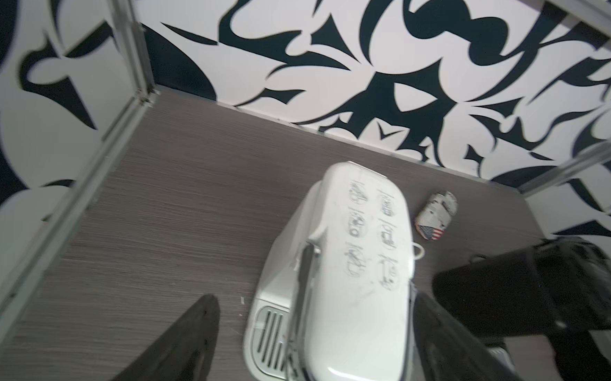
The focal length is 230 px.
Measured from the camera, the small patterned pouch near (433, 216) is 52.7 cm away.
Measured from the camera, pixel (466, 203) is 65.1 cm away.
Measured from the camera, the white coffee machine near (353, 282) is 17.7 cm away.
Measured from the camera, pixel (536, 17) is 40.0 cm away.
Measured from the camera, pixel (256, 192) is 46.0 cm away.
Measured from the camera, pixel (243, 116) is 54.3 cm away.
